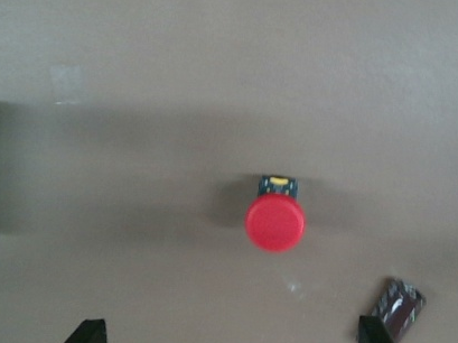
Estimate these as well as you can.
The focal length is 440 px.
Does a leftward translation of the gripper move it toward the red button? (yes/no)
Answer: no
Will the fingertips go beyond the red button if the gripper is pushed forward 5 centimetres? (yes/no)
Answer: no
